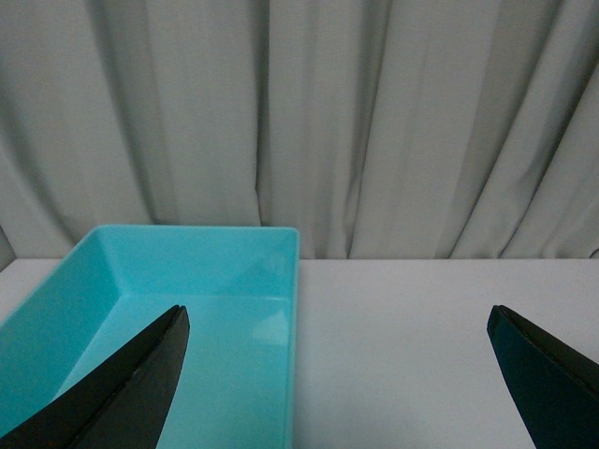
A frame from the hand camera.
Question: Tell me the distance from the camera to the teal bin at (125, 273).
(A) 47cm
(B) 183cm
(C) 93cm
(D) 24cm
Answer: A

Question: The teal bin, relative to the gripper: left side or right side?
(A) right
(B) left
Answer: B

